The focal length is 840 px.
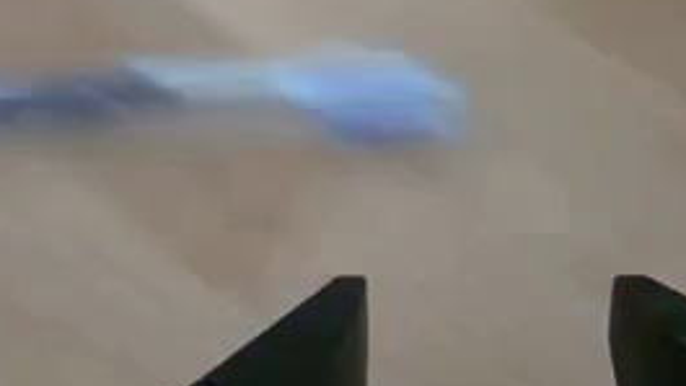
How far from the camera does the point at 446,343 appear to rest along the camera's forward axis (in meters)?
0.180

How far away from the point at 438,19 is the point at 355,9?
0.020 meters

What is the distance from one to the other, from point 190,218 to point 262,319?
0.095 feet

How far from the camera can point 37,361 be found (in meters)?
0.197

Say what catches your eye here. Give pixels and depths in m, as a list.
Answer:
- lone toothbrush [94, 102]: 0.204 m

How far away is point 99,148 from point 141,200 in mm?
17

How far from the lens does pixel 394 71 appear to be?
0.631ft

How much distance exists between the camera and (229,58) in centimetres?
20.0

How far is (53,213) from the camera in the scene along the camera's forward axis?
0.202m

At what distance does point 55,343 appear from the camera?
19.7 centimetres

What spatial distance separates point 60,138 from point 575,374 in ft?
0.429

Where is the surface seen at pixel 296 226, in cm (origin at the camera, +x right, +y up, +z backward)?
(-1.0, -0.7, -19.1)

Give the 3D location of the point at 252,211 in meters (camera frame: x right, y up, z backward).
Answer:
(-0.020, -0.004, -0.193)

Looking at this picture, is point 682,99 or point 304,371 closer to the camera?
point 304,371

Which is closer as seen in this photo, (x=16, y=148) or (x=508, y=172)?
(x=508, y=172)

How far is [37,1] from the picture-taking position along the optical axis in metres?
0.213

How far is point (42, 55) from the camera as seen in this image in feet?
0.688

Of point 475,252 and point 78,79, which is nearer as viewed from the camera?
point 475,252
